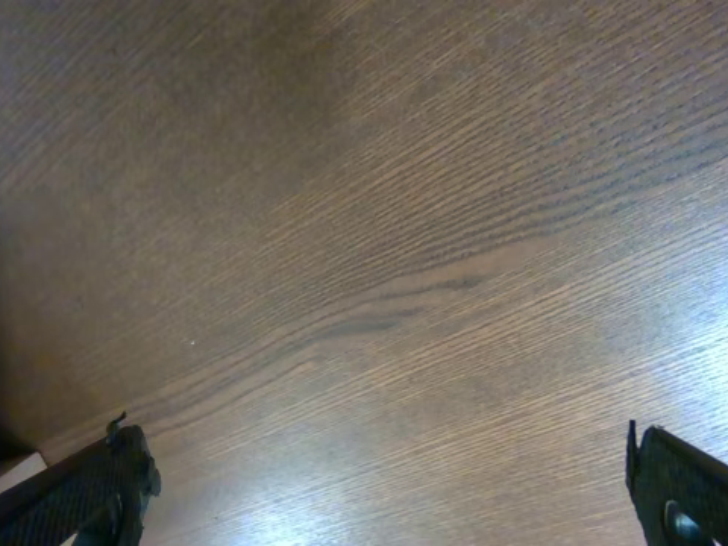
[INFO] deeper of the point at (727, 429) and the point at (355, 473): the point at (355, 473)
[INFO] the point at (718, 454) z-depth: 23cm
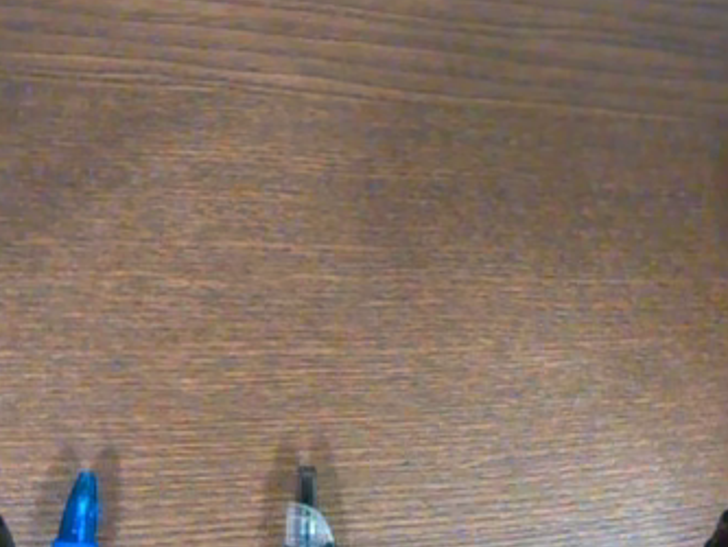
[INFO] the point at (173, 182) z-depth: 20cm
